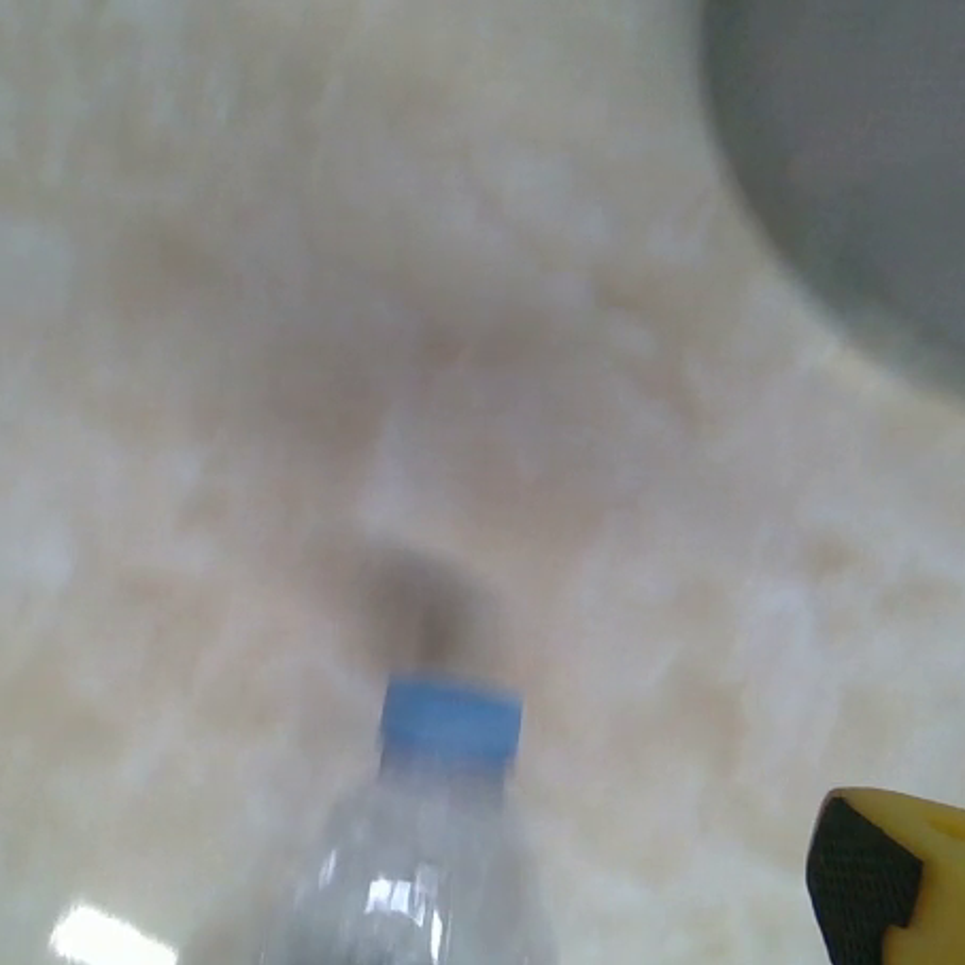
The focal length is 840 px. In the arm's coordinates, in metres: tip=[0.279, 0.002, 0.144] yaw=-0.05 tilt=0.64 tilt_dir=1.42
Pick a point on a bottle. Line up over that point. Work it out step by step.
Bottle: at (415, 919)
Going straight down, the gripper lands at: (357, 733)
Gap right in the picture ≈ 0.015 m
Gap up in the picture ≈ -0.047 m
Picture right, in the arm's axes = (cos(yaw), sin(yaw)) = (cos(-0.05), sin(-0.05)) = (0.999, -0.050)
Picture up, in the arm's axes = (-sin(yaw), cos(yaw)) = (0.050, 0.999)
Move = gap right × picture right + gap up × picture up = 0.015 × (0.999, -0.050) + (-0.047) × (0.050, 0.999) = (0.013, -0.048) m
New position = tip + move = (0.279, 0.002) + (0.013, -0.048) = (0.292, -0.046) m
Distance to move = √(0.013² + (-0.048)²) = 0.050 m
Already lined up (within 0.02 m)? 0.050 ≥ 0.02, so no
